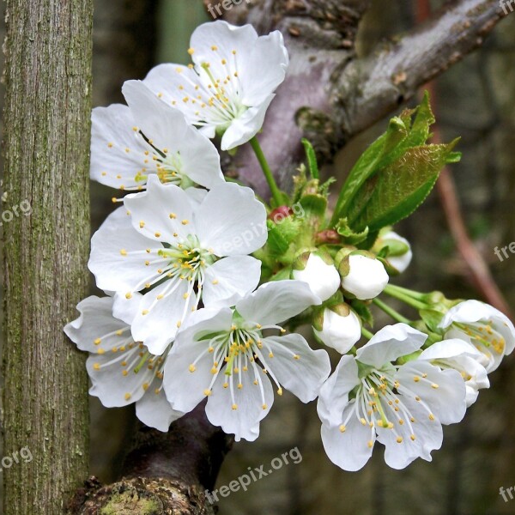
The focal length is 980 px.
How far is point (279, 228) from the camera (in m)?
0.182
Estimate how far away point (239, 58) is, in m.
0.197
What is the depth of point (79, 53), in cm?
17.7
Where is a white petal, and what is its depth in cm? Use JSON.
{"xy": [173, 135], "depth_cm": 18.0}
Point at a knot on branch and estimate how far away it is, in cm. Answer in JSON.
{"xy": [142, 498], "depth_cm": 16.9}
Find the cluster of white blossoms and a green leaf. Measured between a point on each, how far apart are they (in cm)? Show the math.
Cluster of white blossoms: at (260, 279), depth: about 18.5 cm
Green leaf: at (394, 172), depth: about 18.3 cm
Difference across the image: about 3.2 cm
Depth difference = 18.5 - 18.3 = 0.2 cm
Distance = sqrt(difference across the image^2 + depth difference^2) = sqrt(3.2^2 + 0.2^2) = 3.2 cm
